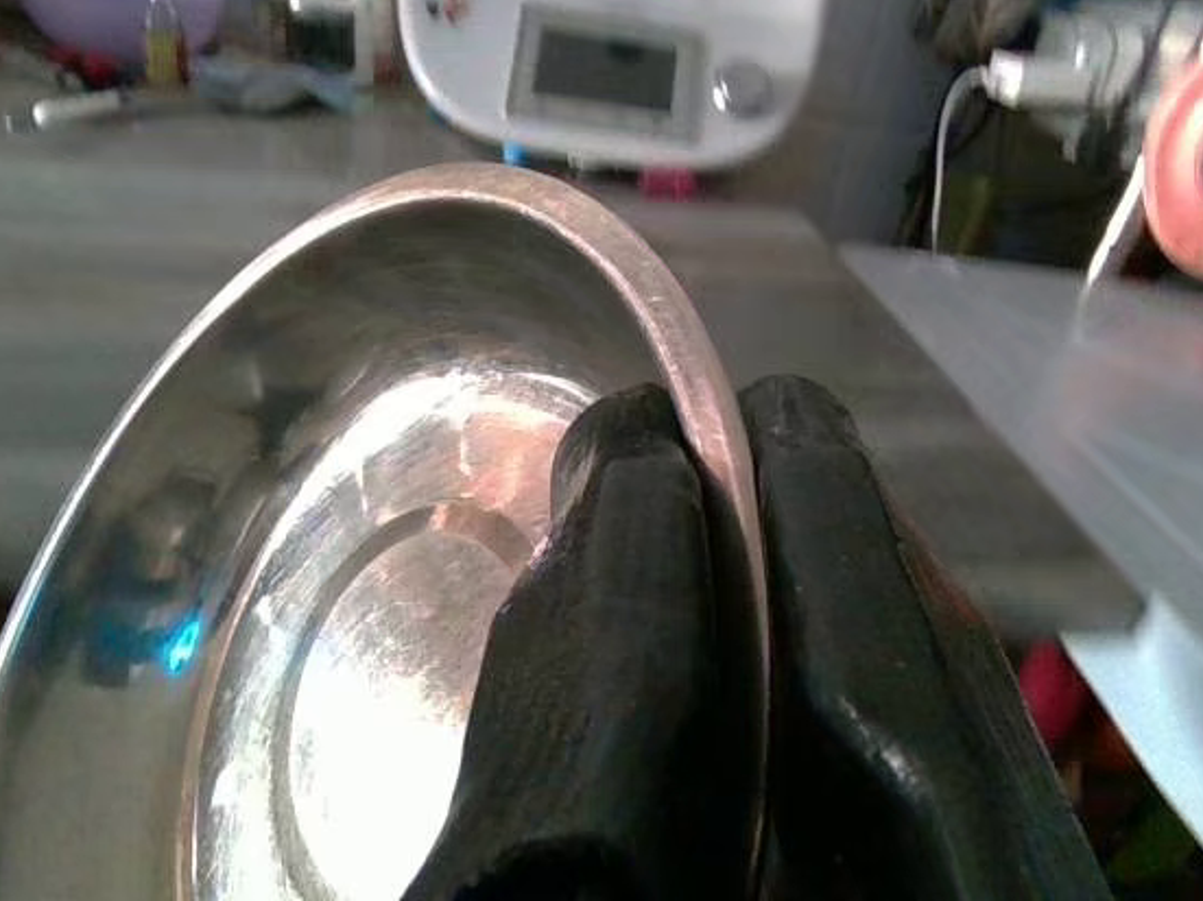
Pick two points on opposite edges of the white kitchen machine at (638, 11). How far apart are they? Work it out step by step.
True span ≈ 27.9 cm
Edge pixels: (400, 11), (822, 11)
Span in pixels = 822 − 400 = 422 px
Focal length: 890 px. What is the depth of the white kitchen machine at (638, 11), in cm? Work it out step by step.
Distance = focal length × true span ÷ span in pixels = 890 × 27.9 ÷ 422 = 58.8 cm
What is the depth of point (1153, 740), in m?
0.242
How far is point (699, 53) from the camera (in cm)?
58.2
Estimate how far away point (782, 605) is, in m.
0.065
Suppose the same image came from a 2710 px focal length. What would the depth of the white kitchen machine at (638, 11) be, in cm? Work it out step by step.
Distance = focal length × true span ÷ span in pixels = 2710 × 27.9 ÷ 422 = 179.2 cm
